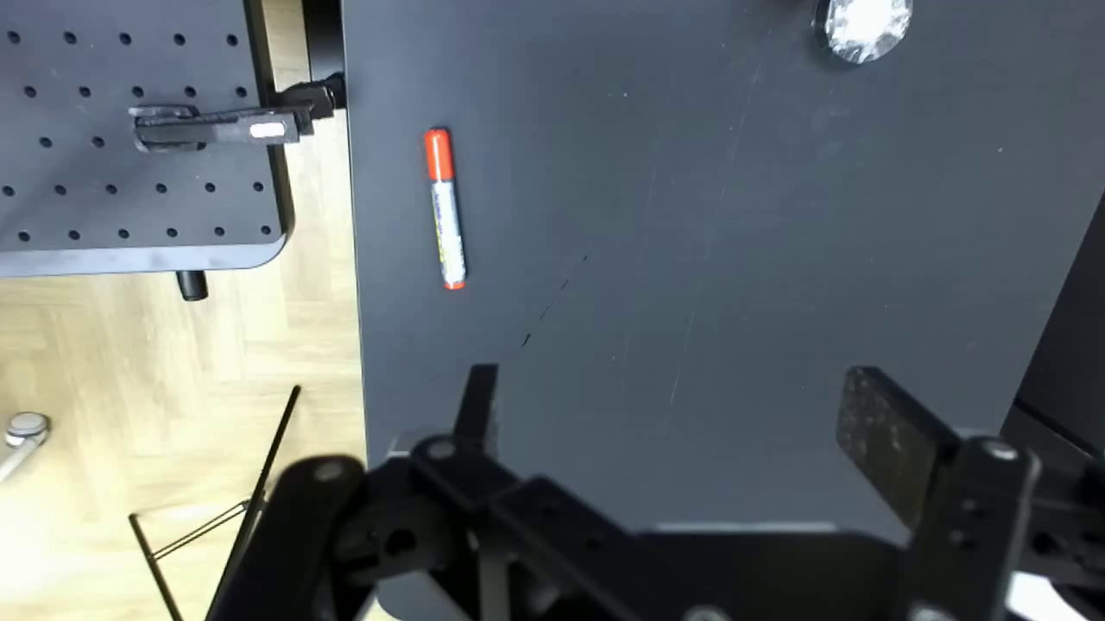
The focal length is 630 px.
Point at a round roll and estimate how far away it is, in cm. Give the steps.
Position in the image: (866, 28)
Edge pixels: (816, 32), (906, 32)
Span in the image = 906 - 816 = 90 px
Actual span: about 6.9 cm
Depth = focal length * actual span / span in the image = 630 * 6.9 / 90 = 48.3 cm
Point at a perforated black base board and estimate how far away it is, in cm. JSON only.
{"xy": [130, 164], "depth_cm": 40.6}
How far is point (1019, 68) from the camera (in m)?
0.549
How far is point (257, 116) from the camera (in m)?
0.380
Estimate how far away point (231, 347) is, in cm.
130.9
